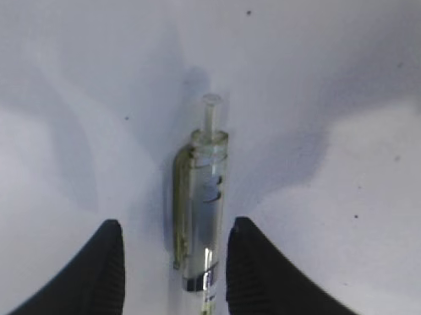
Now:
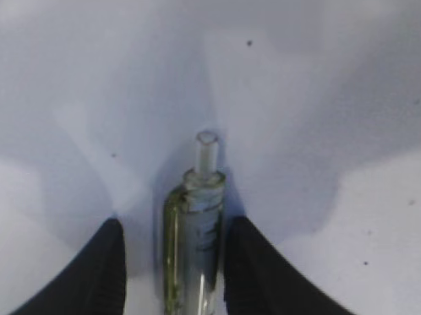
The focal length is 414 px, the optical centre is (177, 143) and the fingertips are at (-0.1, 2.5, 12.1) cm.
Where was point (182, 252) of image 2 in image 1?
[189, 205]
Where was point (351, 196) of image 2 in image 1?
[340, 152]
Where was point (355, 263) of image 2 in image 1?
[345, 216]
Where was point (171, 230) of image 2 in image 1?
[180, 185]
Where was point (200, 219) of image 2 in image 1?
[206, 173]
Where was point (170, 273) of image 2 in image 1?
[179, 227]
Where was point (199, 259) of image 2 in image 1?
[206, 210]
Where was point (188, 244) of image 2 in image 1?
[196, 196]
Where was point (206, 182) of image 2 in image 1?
[211, 139]
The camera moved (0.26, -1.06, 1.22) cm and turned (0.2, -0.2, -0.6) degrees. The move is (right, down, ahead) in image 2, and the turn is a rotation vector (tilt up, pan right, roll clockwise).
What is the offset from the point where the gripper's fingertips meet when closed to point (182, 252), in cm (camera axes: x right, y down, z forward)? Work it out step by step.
Same point in image 1: (189, 205)
Lens distortion: small
Without the rotation = (189, 205) rotated by (-0.2, 0.2, 0.6) degrees = (190, 207)
Shift in y = 207 − 252 = -45 px
Pixels from centre = 207 − 143 = 64 px
Depth = (focal length × move down − pixels from centre × move ahead) ÷ shift = (414 × (-1.06) − 64 × 1.22) ÷ (-45) = (-438.84 − 78.08) ÷ (-45) = -516.92 ÷ (-45) = 11.5 cm
Right of the camera = (x − centre x) × depth ÷ focal length = (182 − 177) × 11.5 ÷ 414 = 0.1 cm
Down from the camera = (y − centre y) × depth ÷ focal length = (252 − 143) × 11.5 ÷ 414 = 3.0 cm
Offset = (right, down, depth) − fingertips = (0.1, 3.0, 11.5) − (-0.1, 2.5, 12.1) = (0.2, 0.5, -0.6) cm
Is that point where the fingertips would close? yes
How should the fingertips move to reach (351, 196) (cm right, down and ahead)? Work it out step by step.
Same point in image 1: (340, 152)
Lens distortion: small
Without the rotation = (340, 152) rotated by (-0.2, 0.2, 0.6) degrees = (342, 155)
Shift in y = 155 − 196 = -41 px
Pixels from centre = 155 − 143 = 12 px
Depth = (focal length × move down − pixels from centre × move ahead) ÷ shift = (414 × (-1.06) − 12 × 1.22) ÷ (-41) = (-438.84 − 14.64) ÷ (-41) = -453.48 ÷ (-41) = 11.1 cm
Right of the camera = (x − centre x) × depth ÷ focal length = (351 − 177) × 11.1 ÷ 414 = 4.7 cm
Down from the camera = (y − centre y) × depth ÷ focal length = (196 − 143) × 11.1 ÷ 414 = 1.4 cm
Offset = (right, down, depth) − fingertips = (4.7, 1.4, 11.1) − (-0.1, 2.5, 12.1) = (4.8, -1.1, -1.0) cm
Is that point where the fingertips would close? maybe
